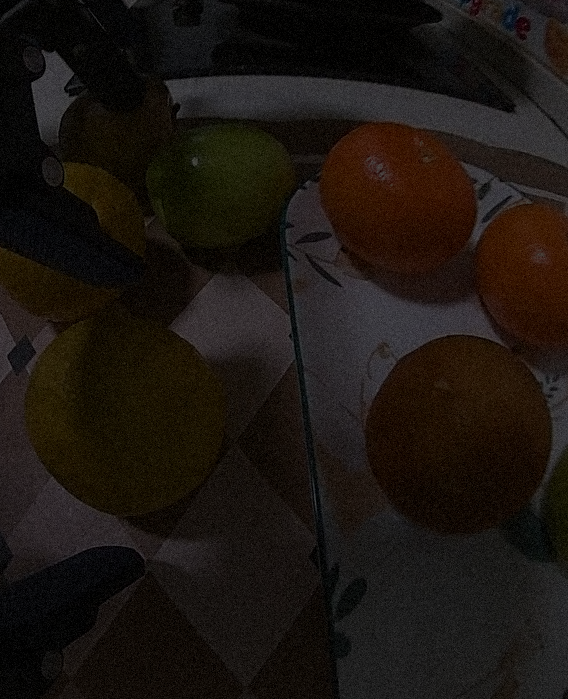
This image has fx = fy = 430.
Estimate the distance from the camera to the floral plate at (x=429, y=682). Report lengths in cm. 9.7 cm.
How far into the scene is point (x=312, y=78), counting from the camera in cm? 29.8 cm.
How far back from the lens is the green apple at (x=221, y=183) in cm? 14.9 cm.
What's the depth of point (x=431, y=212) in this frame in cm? 13.7 cm.
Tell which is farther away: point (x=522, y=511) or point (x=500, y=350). Point (x=522, y=511).
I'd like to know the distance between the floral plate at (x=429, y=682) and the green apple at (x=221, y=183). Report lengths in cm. 18.4 cm.
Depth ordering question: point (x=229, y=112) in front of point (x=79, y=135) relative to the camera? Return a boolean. False
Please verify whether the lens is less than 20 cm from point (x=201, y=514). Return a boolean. True
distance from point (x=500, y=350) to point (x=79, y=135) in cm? 18.5 cm.
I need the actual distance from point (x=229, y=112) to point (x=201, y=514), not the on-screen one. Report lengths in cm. 24.9 cm.
